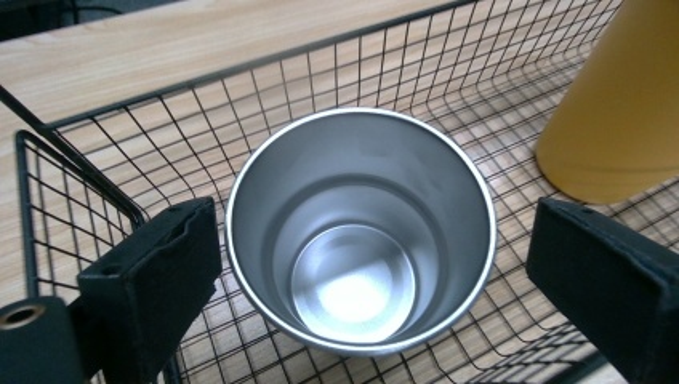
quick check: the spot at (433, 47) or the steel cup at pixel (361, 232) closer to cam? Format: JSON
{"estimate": "steel cup at pixel (361, 232)"}

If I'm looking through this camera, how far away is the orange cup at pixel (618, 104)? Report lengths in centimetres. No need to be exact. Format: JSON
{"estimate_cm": 14}

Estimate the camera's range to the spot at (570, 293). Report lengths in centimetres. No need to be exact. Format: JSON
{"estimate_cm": 8}

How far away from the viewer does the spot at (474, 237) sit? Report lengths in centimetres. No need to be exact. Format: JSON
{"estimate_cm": 11}

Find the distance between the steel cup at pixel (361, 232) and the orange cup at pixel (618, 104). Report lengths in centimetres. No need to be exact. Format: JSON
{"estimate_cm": 13}

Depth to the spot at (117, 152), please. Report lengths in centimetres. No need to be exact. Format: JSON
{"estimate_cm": 21}

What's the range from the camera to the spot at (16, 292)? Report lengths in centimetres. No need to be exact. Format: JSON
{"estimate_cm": 17}

